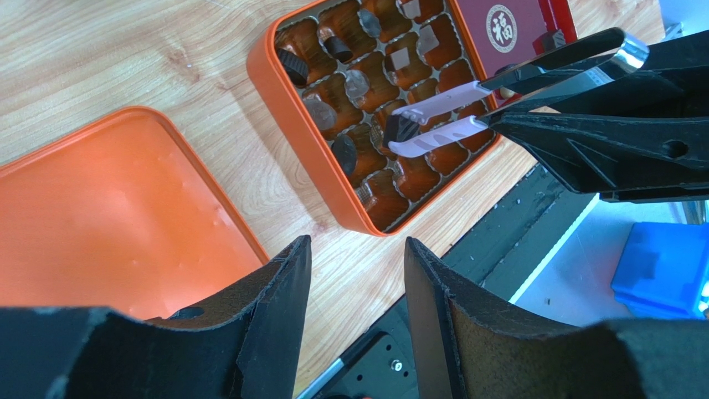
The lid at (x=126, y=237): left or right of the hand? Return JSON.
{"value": "left"}
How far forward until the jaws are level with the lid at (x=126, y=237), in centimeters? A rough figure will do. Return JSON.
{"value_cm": 6}
